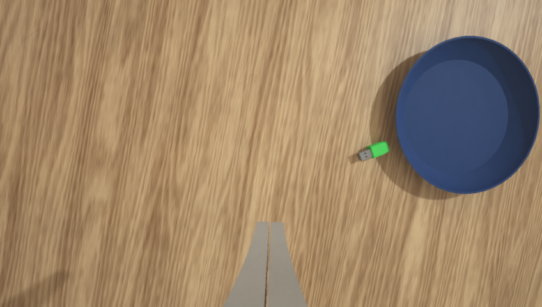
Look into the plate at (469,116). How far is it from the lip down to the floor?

0.7 in

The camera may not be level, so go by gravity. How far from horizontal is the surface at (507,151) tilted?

40°

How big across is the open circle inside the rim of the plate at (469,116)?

5.8 in

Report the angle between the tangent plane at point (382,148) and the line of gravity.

86°

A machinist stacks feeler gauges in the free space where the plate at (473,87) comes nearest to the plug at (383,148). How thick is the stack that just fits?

0.4 in

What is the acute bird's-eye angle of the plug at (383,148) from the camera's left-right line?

21°

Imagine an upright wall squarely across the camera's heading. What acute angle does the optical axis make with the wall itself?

8°

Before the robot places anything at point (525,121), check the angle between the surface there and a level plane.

45°

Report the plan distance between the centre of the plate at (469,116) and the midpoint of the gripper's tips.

8.6 in

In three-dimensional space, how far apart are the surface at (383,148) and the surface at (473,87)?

4.6 in

